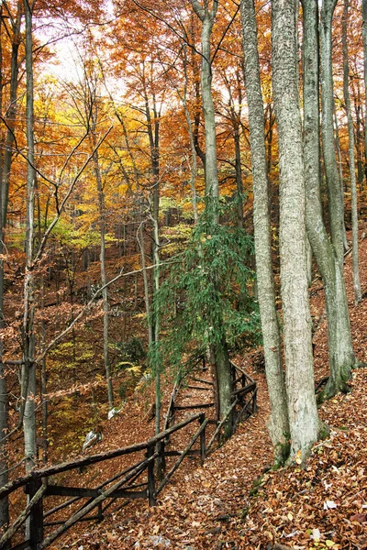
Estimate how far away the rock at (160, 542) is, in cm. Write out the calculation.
Edge pixels: (149, 540), (170, 542)
Physical size ≈ 23.7 cm
Size in pixels = √((170 − 149)² + (542 − 540)²) = 21 px
Focal length ≈ 330 px
Distance = focal length × physical size / size in pixels = 330 × 23.7 / 21 = 372.4 cm
